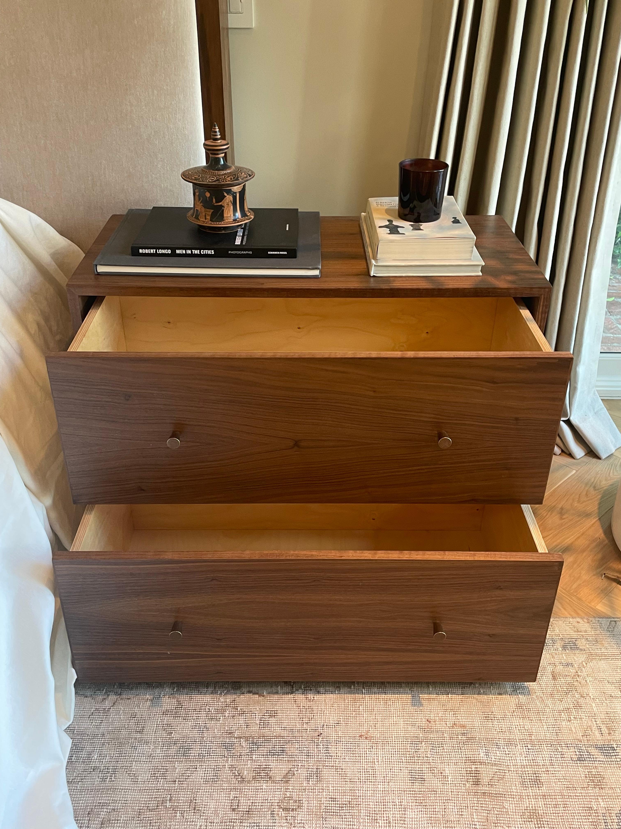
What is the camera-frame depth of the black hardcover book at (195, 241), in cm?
109.2
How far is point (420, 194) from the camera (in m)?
1.079
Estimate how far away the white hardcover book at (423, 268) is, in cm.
106.2
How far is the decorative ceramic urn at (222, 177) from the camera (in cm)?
107.5
